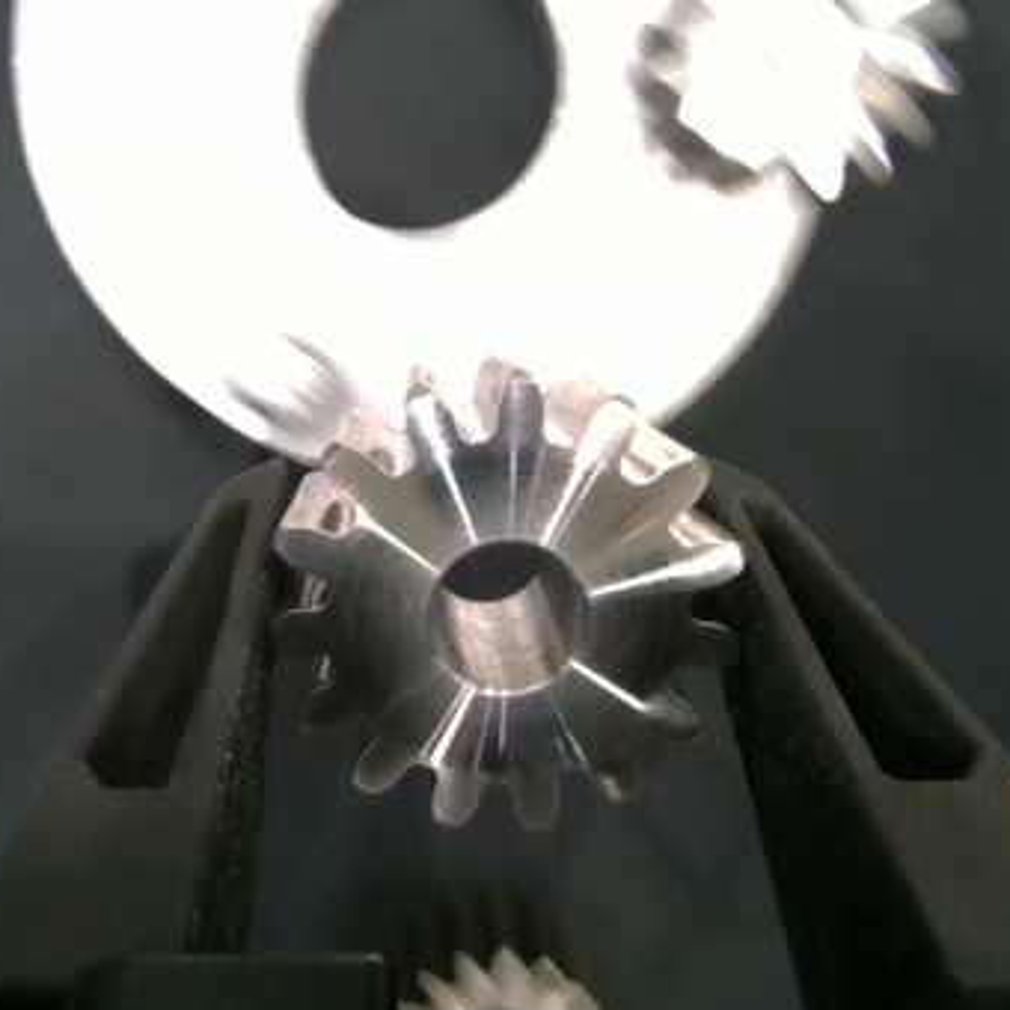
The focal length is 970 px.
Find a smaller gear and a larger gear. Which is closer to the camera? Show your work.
Smaller gear: at (509, 619), depth: about 11.1 cm
Larger gear: at (491, 996), depth: about 18.6 cm
Comparison: 11.1 < 18.6
Closer to the camera: smaller gear
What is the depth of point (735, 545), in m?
0.098
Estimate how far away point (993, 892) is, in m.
0.066
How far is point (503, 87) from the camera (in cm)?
17.1
